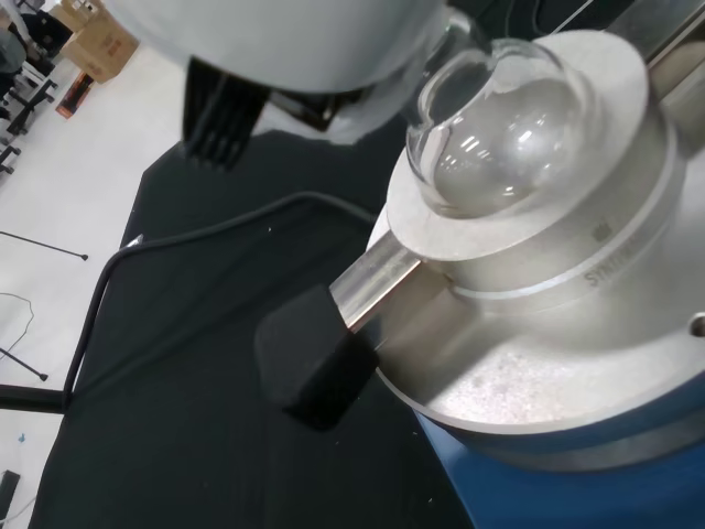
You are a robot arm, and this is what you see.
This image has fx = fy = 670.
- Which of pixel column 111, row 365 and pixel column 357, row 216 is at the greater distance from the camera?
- pixel column 111, row 365
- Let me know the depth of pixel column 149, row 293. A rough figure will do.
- about 0.56 metres
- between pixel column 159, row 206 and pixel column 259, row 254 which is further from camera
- pixel column 159, row 206
